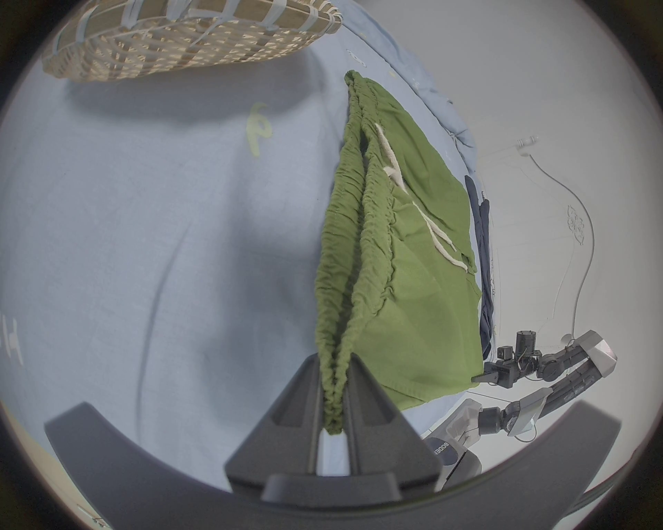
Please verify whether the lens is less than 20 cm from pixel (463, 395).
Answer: nope
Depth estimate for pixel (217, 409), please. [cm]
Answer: Approximately 6.9 cm.
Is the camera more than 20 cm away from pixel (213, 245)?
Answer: nope
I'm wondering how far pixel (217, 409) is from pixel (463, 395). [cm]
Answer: About 61.6 cm.
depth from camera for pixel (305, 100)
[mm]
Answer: The camera is 130 mm from pixel (305, 100).
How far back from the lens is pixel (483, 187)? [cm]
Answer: Close to 92.9 cm.
